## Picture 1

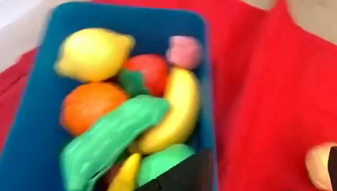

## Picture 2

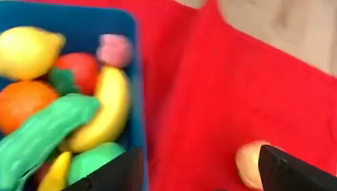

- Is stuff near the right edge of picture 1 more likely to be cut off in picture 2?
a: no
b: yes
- a
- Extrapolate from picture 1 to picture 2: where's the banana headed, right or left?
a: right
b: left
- b
